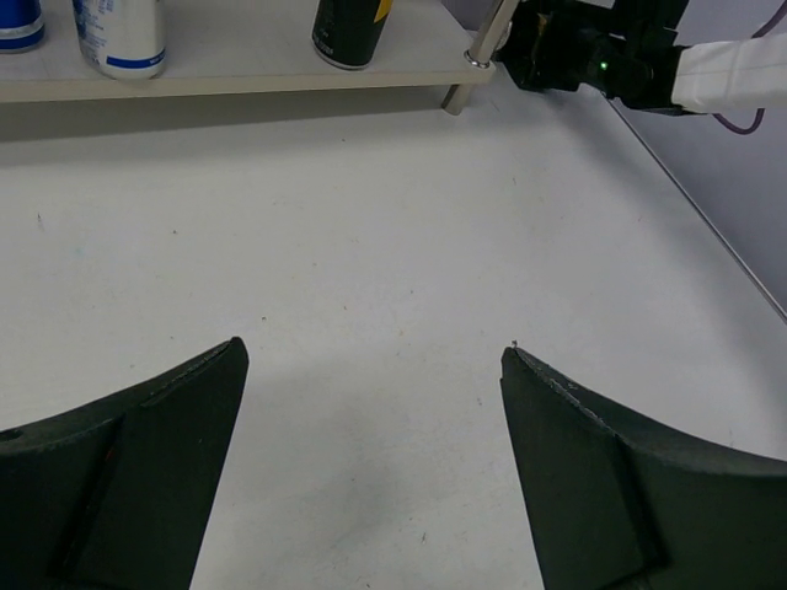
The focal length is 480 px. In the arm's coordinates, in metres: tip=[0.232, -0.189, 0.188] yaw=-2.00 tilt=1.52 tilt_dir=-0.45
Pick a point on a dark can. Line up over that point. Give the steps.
Dark can: at (348, 25)
Going straight down, the gripper lands at: (274, 493)
Gap right in the image ≈ -0.013 m (measured parallel to the ground, though from here the point appears right of the landing spot)
Gap up in the image ≈ 0.332 m
Image right, in the arm's axes = (cos(yaw), sin(yaw)) = (cos(-2.00), sin(-2.00)) = (-0.416, -0.909)
Image up, in the arm's axes = (-sin(yaw), cos(yaw)) = (0.909, -0.416)
Move = gap right × image right + gap up × image up = -0.013 × (-0.416, -0.909) + 0.332 × (0.909, -0.416) = (0.307, -0.126) m
Target = tip + move = (0.232, -0.189) + (0.307, -0.126) = (0.539, -0.315) m
Length of the move = √(0.307² + (-0.126)²) = 0.332 m
Lined up before the move (within 0.02 m)? 0.332 ≥ 0.02, so no
